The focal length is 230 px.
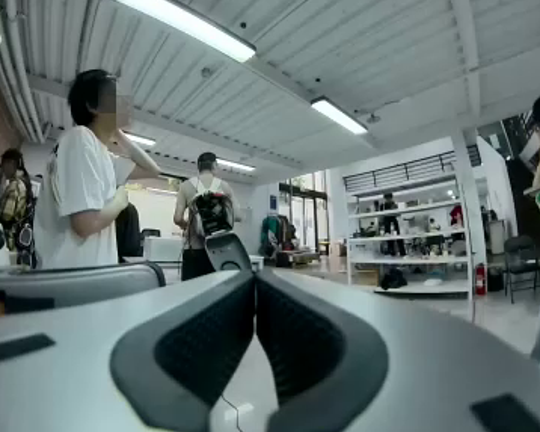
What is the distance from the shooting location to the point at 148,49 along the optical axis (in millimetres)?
1772

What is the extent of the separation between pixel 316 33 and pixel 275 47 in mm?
440

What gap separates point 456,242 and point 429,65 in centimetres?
266.1

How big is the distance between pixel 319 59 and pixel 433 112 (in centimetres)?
248.7

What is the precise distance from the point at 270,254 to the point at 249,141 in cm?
364.5

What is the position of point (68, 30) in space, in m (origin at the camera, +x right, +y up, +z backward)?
(-2.093, 1.767, -1.295)

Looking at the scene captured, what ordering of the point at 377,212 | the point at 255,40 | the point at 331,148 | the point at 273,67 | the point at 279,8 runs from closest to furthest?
the point at 279,8
the point at 255,40
the point at 273,67
the point at 377,212
the point at 331,148

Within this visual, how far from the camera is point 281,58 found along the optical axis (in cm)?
204.6

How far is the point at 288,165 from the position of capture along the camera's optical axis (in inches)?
207.81

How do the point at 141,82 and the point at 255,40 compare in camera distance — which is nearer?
the point at 255,40

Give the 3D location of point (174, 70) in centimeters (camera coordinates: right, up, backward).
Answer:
(-112.6, 166.2, -213.8)

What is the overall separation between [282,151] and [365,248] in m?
2.583

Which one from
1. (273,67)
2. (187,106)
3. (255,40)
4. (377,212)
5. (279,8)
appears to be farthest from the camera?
(377,212)

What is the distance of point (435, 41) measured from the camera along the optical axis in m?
1.661

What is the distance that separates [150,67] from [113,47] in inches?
18.96

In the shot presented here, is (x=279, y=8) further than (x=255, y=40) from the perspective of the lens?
No

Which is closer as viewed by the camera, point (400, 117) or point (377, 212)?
point (400, 117)

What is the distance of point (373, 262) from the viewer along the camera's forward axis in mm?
3894

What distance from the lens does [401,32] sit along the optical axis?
160.7 cm

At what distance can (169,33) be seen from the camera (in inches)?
63.26

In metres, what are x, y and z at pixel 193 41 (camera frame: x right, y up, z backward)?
(-0.756, 1.707, -1.742)

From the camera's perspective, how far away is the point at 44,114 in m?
2.781

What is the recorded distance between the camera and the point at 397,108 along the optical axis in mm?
3043
